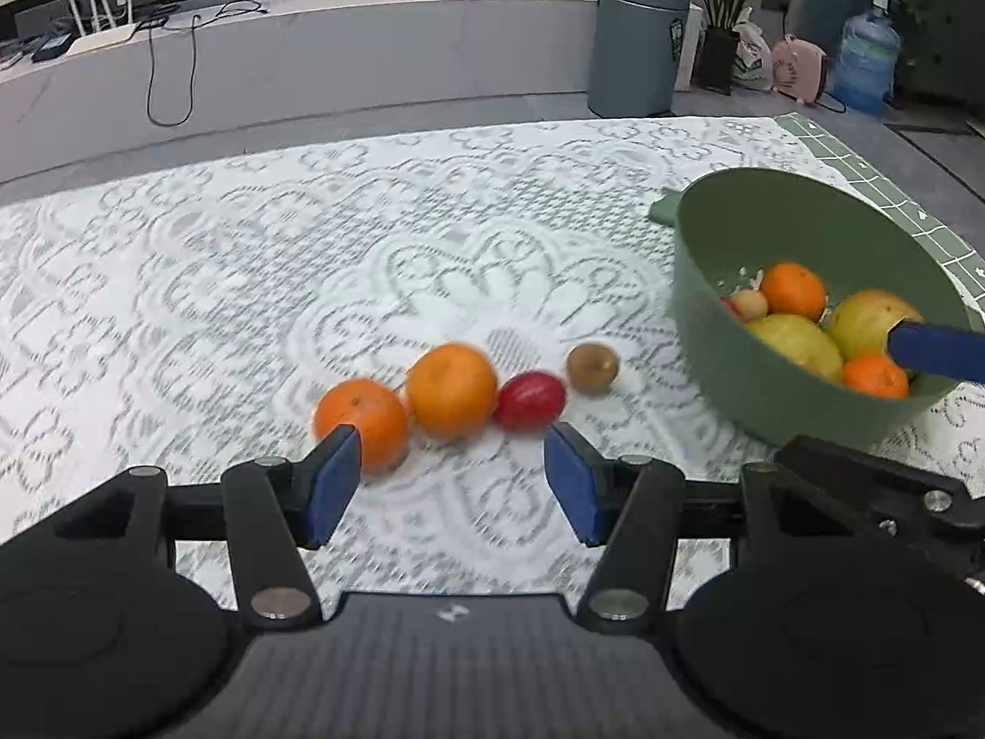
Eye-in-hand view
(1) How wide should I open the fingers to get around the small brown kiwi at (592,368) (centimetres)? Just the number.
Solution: 2.8
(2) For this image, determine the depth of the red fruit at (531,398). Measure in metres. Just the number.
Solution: 0.271
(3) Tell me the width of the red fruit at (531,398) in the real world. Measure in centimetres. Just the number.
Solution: 3.3
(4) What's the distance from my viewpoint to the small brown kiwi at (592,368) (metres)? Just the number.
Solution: 0.292
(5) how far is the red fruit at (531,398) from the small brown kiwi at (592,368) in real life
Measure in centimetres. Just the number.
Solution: 4.3
